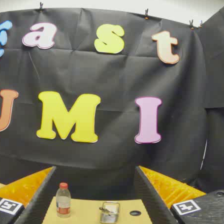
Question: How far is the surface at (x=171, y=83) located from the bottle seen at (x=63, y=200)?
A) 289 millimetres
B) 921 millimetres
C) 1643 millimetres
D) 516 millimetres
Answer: B

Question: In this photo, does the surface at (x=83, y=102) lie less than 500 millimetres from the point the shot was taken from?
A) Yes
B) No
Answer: B

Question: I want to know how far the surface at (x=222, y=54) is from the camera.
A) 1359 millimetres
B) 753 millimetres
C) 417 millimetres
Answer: B

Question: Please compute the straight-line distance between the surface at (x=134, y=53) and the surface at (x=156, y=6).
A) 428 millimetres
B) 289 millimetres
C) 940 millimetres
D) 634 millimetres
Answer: D

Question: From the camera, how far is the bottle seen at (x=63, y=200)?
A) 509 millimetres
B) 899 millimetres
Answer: A

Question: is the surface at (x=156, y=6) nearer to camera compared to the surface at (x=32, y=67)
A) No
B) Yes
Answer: A

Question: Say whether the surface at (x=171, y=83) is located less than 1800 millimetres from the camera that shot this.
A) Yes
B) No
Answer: A

